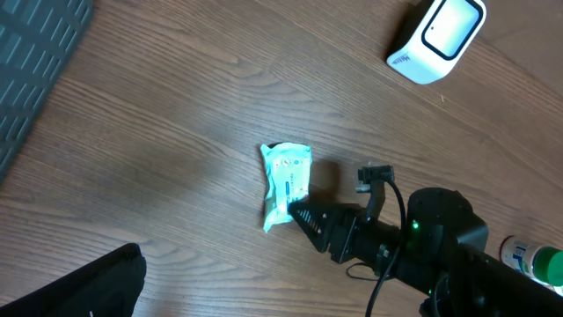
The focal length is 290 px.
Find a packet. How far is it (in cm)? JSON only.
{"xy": [288, 180], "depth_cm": 41.7}
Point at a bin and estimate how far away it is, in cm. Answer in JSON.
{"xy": [35, 53], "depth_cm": 26.6}
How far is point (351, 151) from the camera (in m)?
0.474
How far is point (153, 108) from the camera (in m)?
0.388
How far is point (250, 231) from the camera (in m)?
0.435
